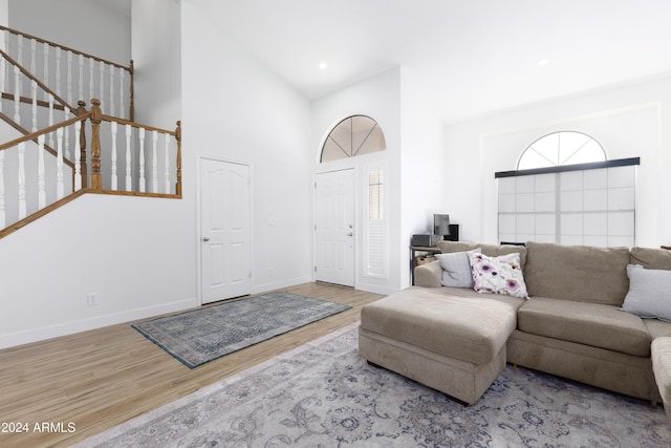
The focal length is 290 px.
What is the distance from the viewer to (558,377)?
81.4 inches

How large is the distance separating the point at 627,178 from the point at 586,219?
734 millimetres

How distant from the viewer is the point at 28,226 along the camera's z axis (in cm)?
273

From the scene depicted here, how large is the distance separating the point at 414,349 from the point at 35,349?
10.7 ft

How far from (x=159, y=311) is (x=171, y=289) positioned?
11.0 inches

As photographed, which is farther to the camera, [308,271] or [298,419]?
[308,271]

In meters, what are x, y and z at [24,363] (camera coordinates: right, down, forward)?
(-2.50, 1.12, 2.32)

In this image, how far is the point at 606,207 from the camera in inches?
171

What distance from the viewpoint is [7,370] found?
7.24 ft

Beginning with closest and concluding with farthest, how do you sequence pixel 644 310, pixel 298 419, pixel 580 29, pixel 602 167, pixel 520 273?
1. pixel 298 419
2. pixel 644 310
3. pixel 520 273
4. pixel 580 29
5. pixel 602 167

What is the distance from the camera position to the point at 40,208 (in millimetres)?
2824

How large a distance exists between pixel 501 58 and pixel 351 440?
4557mm

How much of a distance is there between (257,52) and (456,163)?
4083 millimetres

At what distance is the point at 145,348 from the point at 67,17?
598cm

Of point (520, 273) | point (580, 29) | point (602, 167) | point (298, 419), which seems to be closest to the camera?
point (298, 419)

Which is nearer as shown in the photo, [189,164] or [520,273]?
[520,273]

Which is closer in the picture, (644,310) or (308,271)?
(644,310)

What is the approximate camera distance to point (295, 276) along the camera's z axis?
5.18 meters

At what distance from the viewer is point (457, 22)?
3359 millimetres

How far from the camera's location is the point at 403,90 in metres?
4.31

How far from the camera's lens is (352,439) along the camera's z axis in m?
1.48

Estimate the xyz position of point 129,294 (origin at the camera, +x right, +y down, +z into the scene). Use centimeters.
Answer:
(-236, 81, 332)

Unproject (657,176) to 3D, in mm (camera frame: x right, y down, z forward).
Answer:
(4424, -647, 3971)
